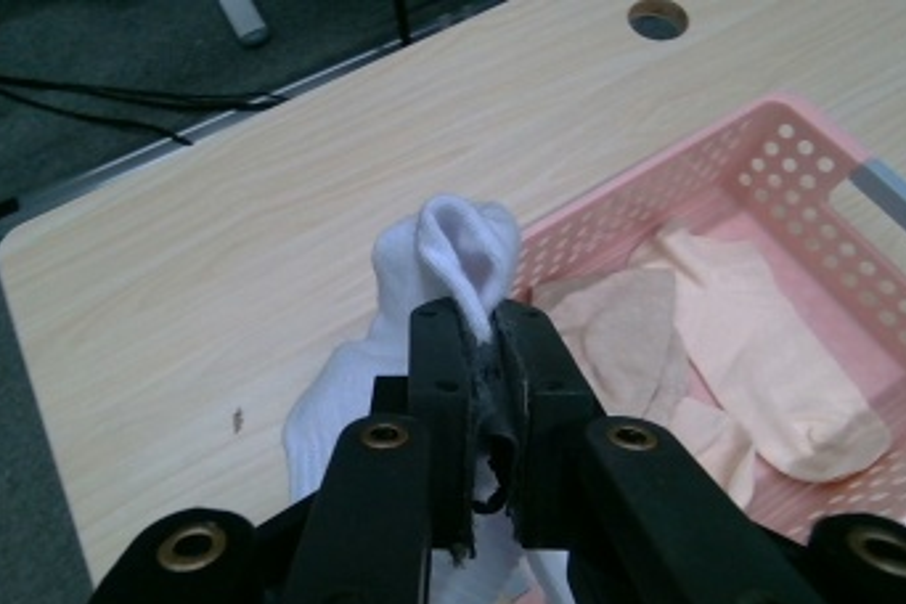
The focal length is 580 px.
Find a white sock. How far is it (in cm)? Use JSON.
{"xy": [780, 385], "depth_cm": 34.8}
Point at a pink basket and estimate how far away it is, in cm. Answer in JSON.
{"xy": [745, 178], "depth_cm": 38.5}
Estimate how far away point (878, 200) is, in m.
0.322
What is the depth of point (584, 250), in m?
0.368
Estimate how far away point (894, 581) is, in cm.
5.4
